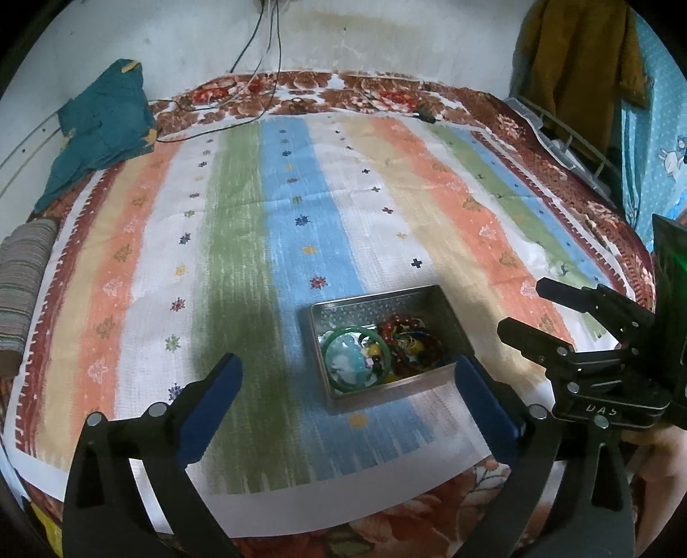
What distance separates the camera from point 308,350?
0.275 meters

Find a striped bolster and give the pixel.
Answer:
(22, 275)

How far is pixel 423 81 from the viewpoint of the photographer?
2.844 ft

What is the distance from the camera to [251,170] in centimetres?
46.4

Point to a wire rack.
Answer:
(571, 137)

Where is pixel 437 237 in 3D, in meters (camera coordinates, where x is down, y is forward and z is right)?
(-0.075, 0.406, 0.144)

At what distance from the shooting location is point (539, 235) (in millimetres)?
468

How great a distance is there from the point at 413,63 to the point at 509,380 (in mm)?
1179

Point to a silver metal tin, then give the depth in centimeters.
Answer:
(451, 316), 25.7 centimeters

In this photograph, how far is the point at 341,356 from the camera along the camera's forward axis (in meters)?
0.275

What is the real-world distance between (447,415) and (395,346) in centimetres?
9.8

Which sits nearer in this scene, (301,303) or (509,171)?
(301,303)

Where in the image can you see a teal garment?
[103,125]

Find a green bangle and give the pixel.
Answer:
[344, 337]

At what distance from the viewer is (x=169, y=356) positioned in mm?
241

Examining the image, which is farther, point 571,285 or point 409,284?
point 571,285

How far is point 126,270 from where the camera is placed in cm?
29.9

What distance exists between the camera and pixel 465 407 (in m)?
0.240

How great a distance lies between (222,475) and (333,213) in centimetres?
38.2

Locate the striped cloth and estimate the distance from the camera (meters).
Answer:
(301, 215), 0.401 meters

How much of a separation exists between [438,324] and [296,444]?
195mm

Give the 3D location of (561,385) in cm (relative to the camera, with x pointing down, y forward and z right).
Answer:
(5.3, 9.6, 11.1)
